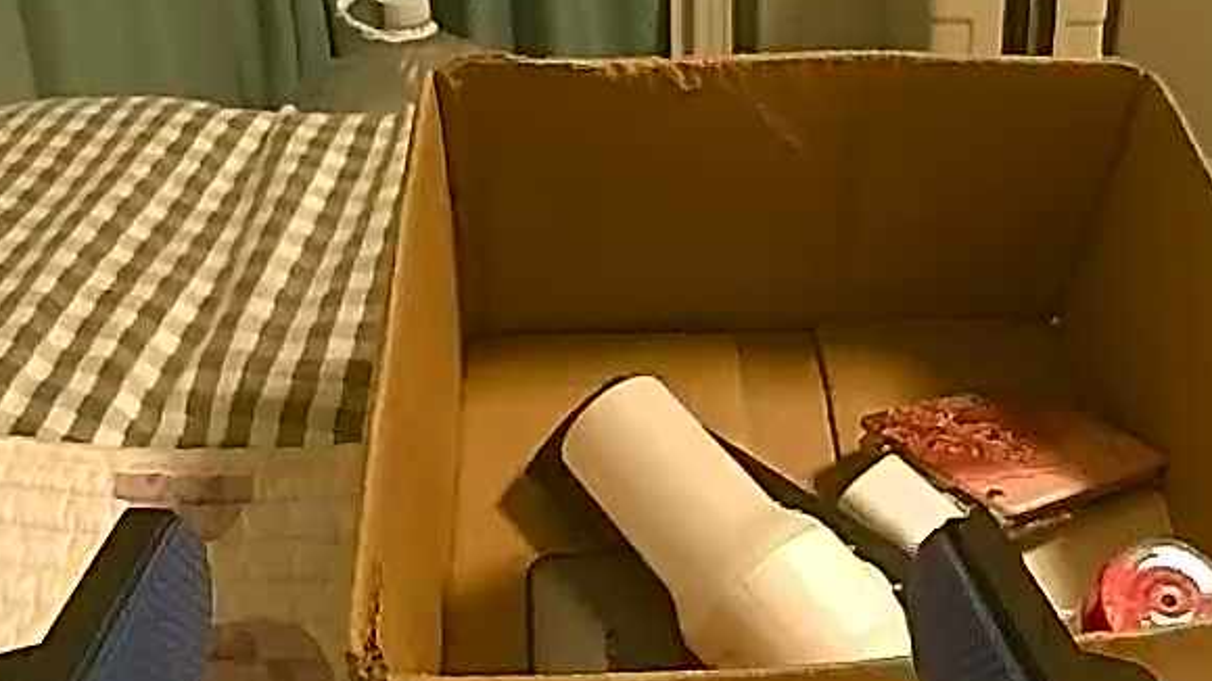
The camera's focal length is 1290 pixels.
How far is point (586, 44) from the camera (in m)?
2.323
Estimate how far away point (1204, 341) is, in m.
0.315
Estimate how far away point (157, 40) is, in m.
1.927
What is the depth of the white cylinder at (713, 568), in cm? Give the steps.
True size ≈ 3.4 cm
Edges: (677, 612), (775, 498)
Size in the image = √((775 − 677)² + (612 − 498)²) = 150 px
Distance = focal length × true size / size in the image = 1290 × 3.4 / 150 = 29.2 cm
